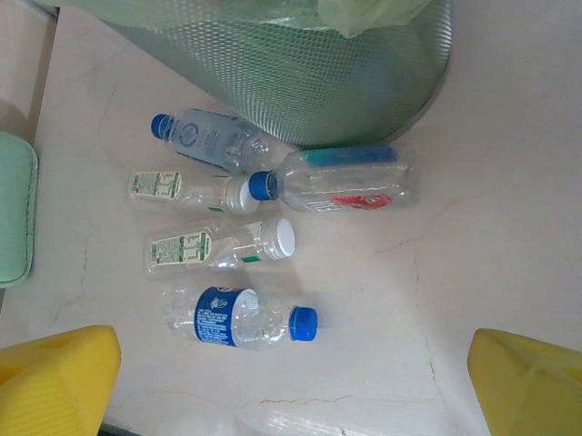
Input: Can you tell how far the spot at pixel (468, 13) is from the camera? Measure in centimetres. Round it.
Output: approximately 34 cm
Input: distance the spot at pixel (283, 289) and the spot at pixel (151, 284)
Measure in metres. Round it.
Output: approximately 0.19 m
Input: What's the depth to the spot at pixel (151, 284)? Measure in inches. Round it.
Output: approximately 18 in
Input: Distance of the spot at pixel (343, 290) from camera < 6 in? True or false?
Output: false
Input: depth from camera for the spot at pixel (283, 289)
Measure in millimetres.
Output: approximately 371 mm
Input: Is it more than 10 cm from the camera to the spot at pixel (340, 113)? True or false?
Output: true
